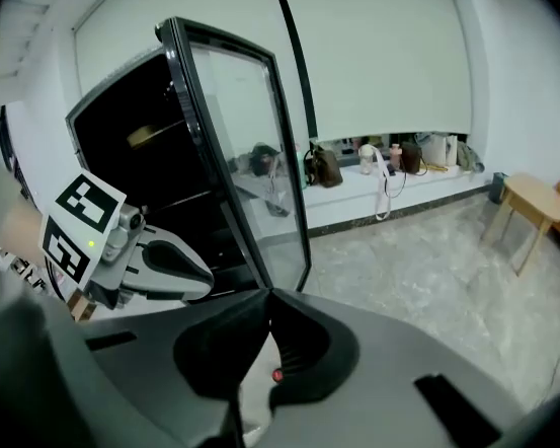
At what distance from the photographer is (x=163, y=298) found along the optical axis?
131mm

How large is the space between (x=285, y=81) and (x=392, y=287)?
4.568 feet

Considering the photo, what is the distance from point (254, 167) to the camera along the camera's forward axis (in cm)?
38.9

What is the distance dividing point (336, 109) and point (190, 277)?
1.15m

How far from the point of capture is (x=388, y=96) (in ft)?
2.46

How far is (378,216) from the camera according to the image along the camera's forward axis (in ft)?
3.52

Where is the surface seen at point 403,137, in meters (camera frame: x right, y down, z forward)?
(1.125, -0.755, 1.052)

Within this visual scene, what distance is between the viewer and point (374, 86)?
720 mm

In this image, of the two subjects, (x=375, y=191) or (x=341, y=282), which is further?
(x=375, y=191)

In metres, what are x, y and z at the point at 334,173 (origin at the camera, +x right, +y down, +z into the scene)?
(0.329, -0.296, 0.863)

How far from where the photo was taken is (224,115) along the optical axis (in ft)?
0.89

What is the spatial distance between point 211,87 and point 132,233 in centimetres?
30.1

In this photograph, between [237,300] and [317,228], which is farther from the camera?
[317,228]

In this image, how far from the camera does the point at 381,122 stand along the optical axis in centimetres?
86.0

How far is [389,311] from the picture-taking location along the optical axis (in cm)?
62.8

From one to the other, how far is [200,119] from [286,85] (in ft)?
3.05

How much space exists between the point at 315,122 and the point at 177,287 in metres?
1.11

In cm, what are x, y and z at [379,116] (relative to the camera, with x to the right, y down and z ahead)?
(71.5, -74.6, 83.6)

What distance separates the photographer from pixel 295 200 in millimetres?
660

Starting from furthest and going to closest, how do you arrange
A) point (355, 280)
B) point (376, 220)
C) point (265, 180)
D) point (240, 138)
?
point (376, 220) → point (355, 280) → point (265, 180) → point (240, 138)

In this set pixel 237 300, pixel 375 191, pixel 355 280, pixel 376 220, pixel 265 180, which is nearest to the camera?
pixel 237 300

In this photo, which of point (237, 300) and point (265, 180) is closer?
point (237, 300)

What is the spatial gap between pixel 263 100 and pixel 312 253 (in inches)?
36.31
